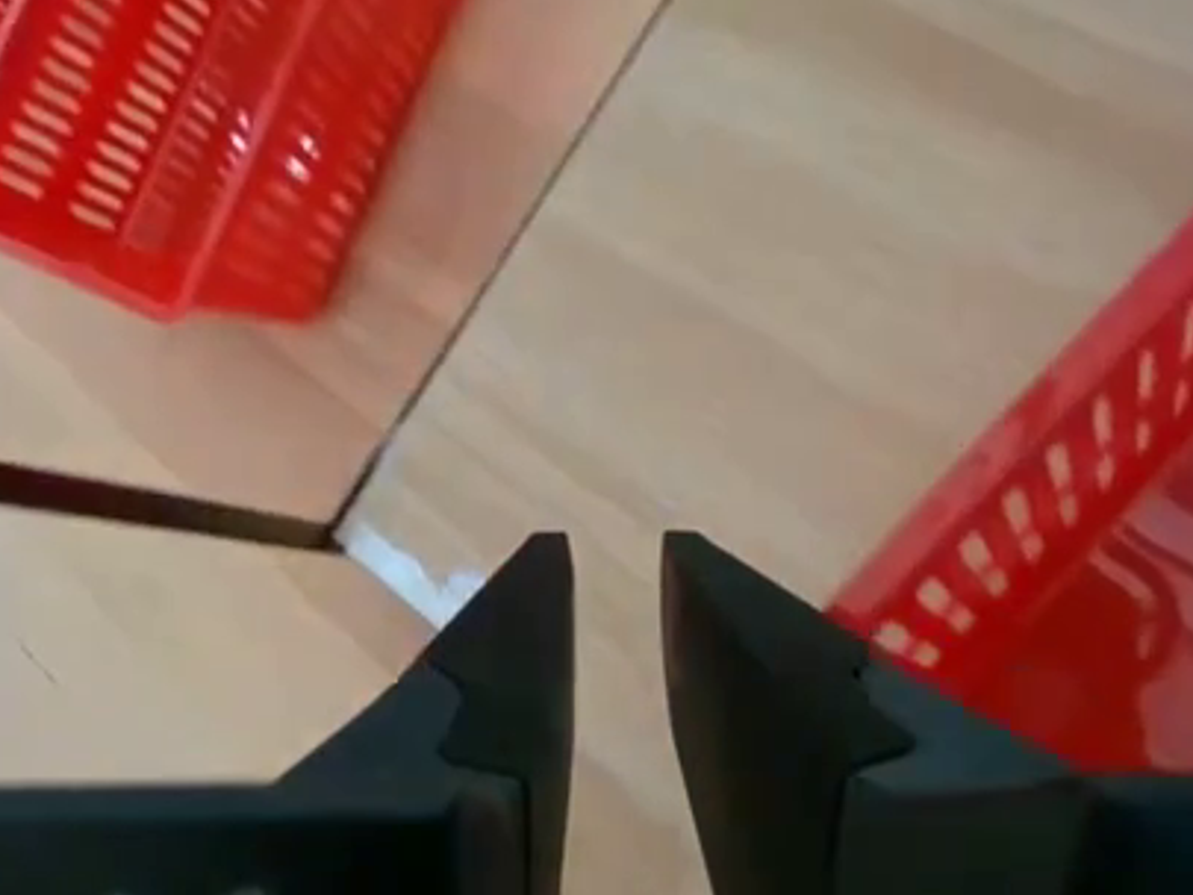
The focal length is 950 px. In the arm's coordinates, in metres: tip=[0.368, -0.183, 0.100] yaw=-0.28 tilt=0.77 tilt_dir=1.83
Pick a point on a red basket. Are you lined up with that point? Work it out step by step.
Red basket: pixel (207, 72)
Spot straight below the gripper: (766, 606)
Offset right in the image ≈ -0.170 m
Offset up in the image ≈ 0.173 m
Image right, in the arm's axes = (cos(yaw), sin(yaw)) = (cos(-0.28), sin(-0.28)) = (0.961, -0.276)
Image up, in the arm's axes = (-sin(yaw), cos(yaw)) = (0.276, 0.961)
Move = offset right * image right + offset up * image up = -0.170 * (0.961, -0.276) + 0.173 * (0.276, 0.961) = (-0.116, 0.213) m
Goal = tip + move = (0.368, -0.183) + (-0.116, 0.213) = (0.252, 0.030) m
Distance to move = sqrt((-0.116)^2 + 0.213^2) = 0.243 m
Lined up (within 0.02 m)? 0.243 >= 0.02, so no
